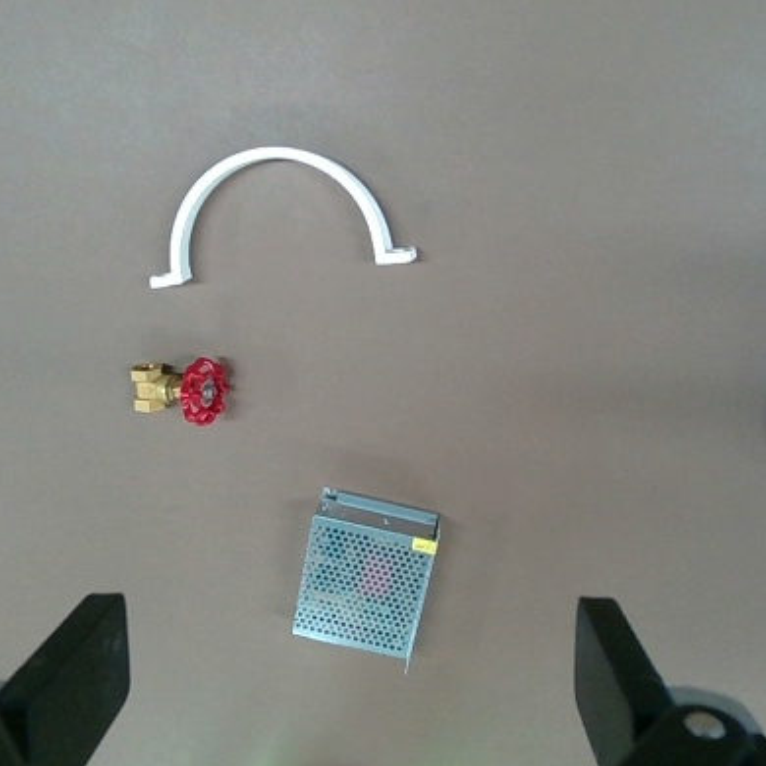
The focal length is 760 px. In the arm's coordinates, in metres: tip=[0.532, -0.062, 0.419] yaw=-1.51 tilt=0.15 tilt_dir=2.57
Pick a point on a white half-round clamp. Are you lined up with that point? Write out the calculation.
White half-round clamp: at (181, 234)
Spot straight below the gripper: (434, 318)
Offset right in the picture ≈ -0.184 m
Offset up in the picture ≈ 0.067 m
Picture right, in the arm's axes = (cos(yaw), sin(yaw)) = (cos(-1.51), sin(-1.51)) = (0.061, -0.998)
Picture up, in the arm's axes = (-sin(yaw), cos(yaw)) = (0.998, 0.061)
Move = offset right × picture right + offset up × picture up = -0.184 × (0.061, -0.998) + 0.067 × (0.998, 0.061) = (0.056, 0.188) m
New position = tip + move = (0.532, -0.062) + (0.056, 0.188) = (0.588, 0.126) m
Length of the move = √(0.056² + 0.188²) = 0.196 m
Lined up (within 0.02 m)? 0.196 ≥ 0.02, so no
